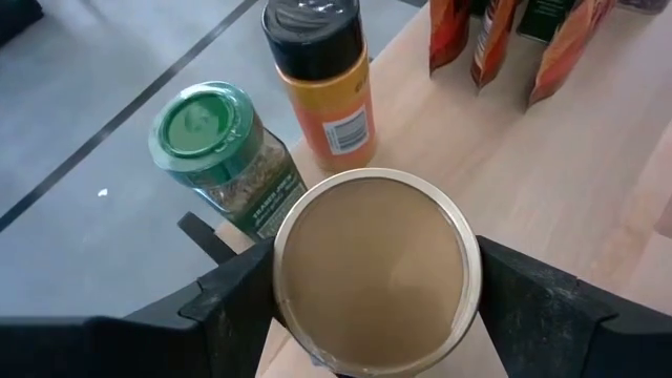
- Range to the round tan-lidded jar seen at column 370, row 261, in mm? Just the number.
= 100
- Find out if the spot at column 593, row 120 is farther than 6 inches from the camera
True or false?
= True.
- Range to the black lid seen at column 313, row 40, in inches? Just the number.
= 5.6
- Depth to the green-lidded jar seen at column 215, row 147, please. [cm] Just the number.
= 12.8
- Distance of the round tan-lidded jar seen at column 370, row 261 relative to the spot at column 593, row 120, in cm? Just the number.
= 21.3
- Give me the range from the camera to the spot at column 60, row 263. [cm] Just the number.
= 132.9
